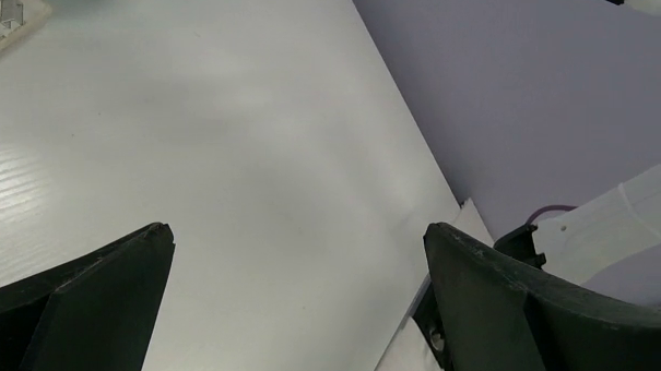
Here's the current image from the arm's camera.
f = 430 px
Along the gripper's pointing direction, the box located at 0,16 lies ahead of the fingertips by 0.14 meters.
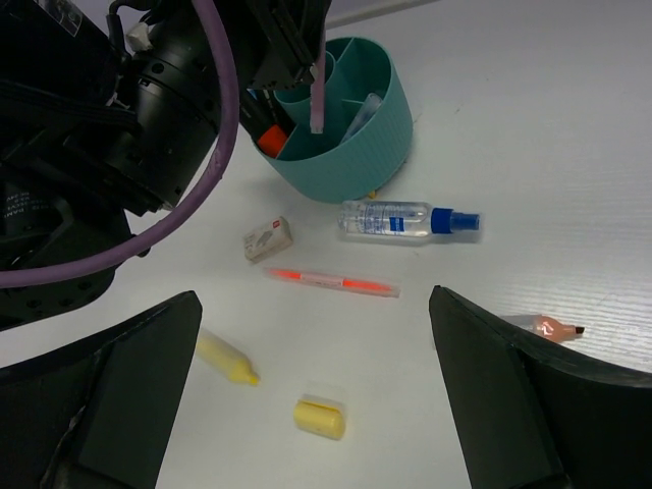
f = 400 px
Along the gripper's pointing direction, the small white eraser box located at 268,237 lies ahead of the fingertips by 0.20 meters.
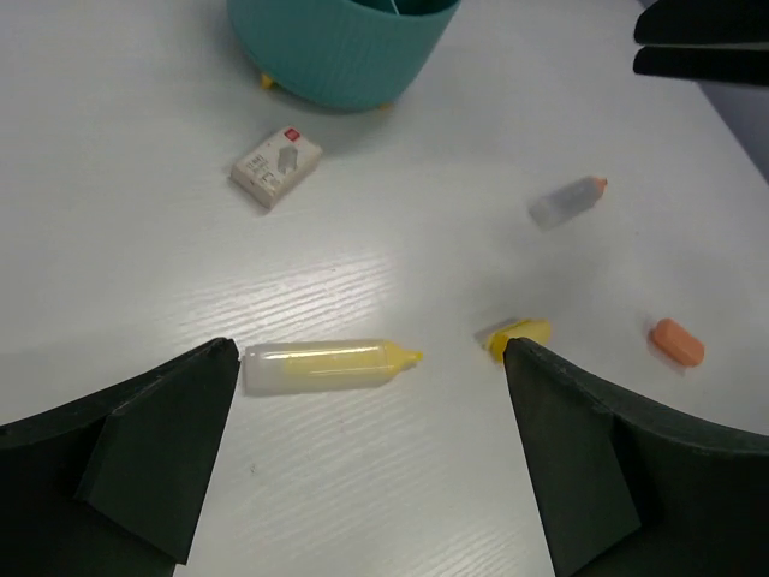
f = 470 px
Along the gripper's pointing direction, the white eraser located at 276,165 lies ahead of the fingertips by 0.16 meters.
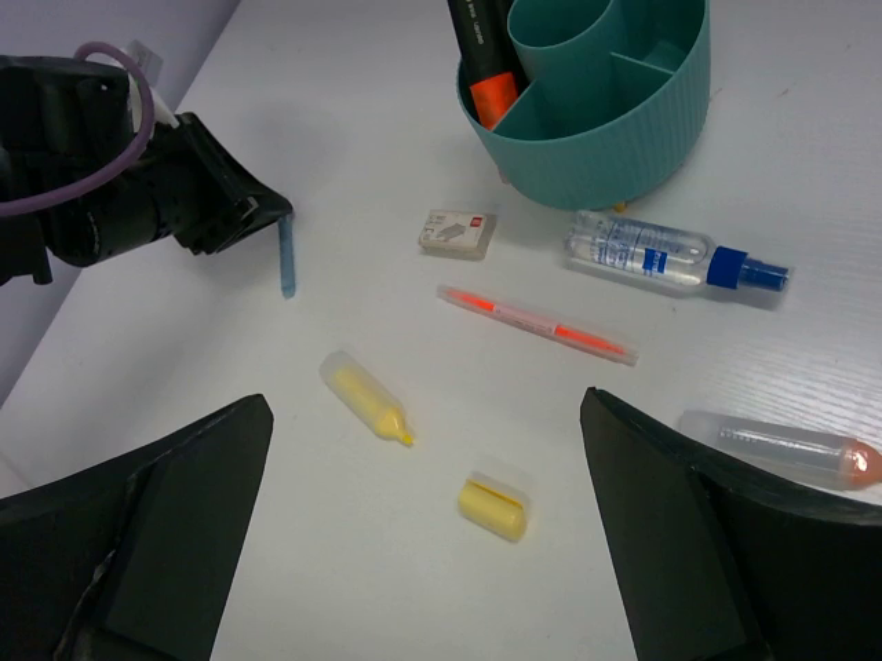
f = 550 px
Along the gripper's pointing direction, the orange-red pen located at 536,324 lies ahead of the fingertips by 0.16 meters.
